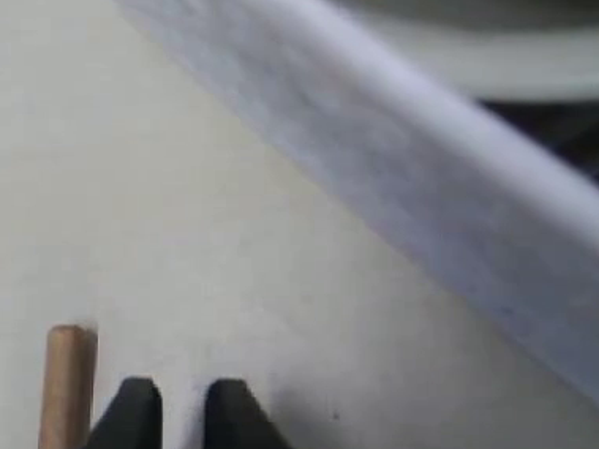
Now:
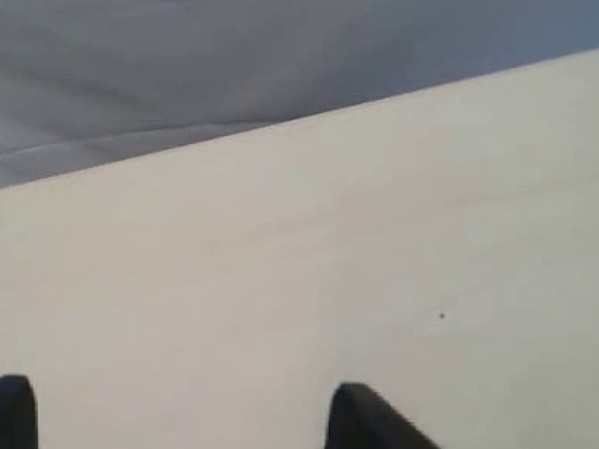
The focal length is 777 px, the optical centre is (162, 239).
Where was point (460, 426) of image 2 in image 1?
out of view
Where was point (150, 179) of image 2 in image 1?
out of view
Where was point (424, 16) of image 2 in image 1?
out of view
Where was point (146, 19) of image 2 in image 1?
out of view
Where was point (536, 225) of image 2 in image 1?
out of view
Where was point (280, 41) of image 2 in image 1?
out of view
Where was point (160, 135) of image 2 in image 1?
out of view
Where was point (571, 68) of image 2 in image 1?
out of view
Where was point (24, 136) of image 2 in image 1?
out of view
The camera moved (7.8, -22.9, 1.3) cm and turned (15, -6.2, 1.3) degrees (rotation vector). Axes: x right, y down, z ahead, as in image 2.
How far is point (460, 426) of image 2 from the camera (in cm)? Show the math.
In image 1: out of view, so can't triangulate
Depth ~ 20.0 cm
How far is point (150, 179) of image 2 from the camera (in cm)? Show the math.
In image 1: out of view, so can't triangulate
Depth ~ 27.5 cm
